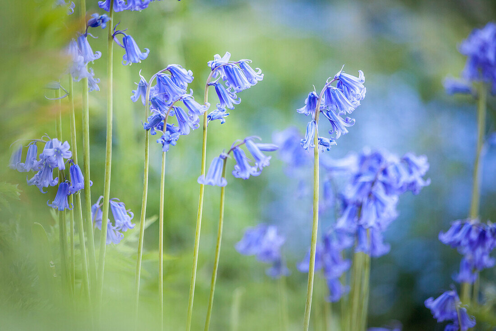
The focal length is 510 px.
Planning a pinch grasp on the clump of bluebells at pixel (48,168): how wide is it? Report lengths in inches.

1.6 in

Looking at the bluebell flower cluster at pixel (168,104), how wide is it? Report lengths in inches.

1.6 in

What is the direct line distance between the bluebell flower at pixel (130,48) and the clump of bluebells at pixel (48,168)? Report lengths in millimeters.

79 mm

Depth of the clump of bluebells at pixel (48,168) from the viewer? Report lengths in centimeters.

27.4 cm

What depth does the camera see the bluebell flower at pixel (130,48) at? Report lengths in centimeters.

28.1 cm

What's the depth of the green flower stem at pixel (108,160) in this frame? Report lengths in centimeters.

27.8 cm

